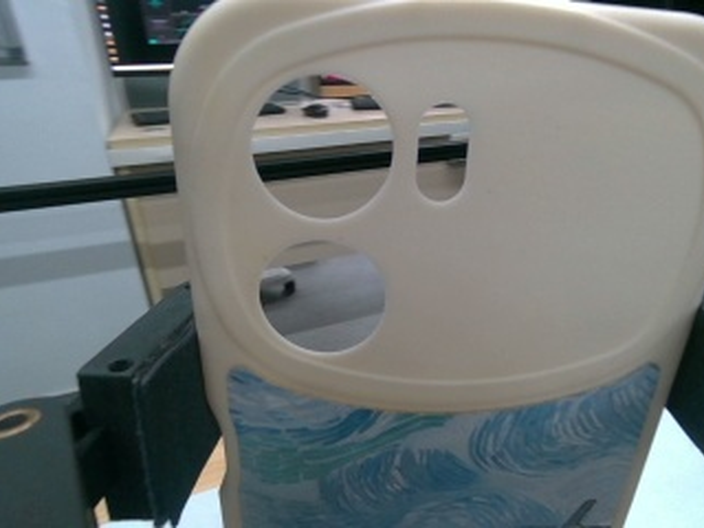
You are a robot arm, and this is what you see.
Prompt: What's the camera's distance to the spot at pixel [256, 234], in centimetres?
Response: Close to 6.8 cm.

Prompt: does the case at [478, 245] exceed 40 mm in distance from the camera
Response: Yep.

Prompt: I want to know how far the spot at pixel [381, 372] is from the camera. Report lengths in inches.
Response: That's 2.8 in.

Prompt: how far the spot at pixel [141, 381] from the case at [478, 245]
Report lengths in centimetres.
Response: 4.8 cm or so.

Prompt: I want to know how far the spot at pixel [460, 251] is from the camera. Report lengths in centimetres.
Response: Roughly 6.6 cm from the viewpoint.

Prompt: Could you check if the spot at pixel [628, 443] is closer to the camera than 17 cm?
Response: Yep.

